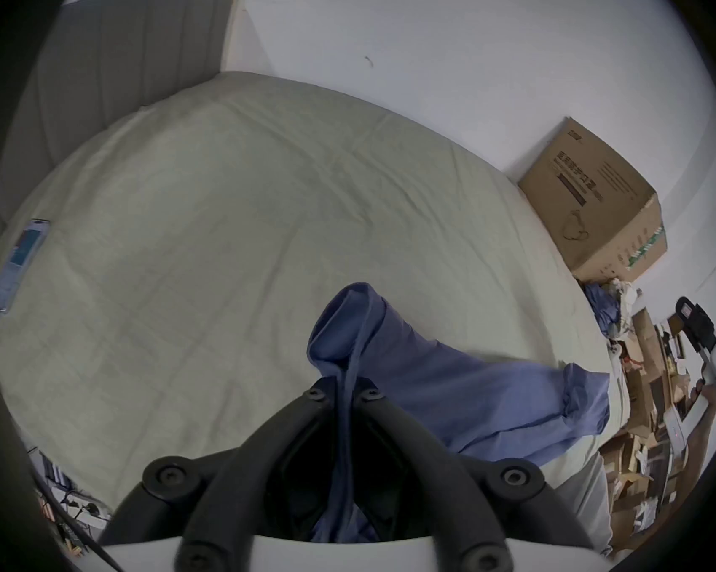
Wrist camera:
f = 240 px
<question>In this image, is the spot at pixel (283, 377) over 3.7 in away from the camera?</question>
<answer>yes</answer>
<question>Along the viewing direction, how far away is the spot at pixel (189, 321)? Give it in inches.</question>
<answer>approx. 7 in</answer>
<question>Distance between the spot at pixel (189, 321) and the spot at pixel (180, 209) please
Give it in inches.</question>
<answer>approx. 6 in</answer>
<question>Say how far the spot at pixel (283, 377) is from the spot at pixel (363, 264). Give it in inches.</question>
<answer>approx. 6 in</answer>
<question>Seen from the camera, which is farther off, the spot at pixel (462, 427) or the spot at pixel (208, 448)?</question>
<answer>the spot at pixel (462, 427)</answer>
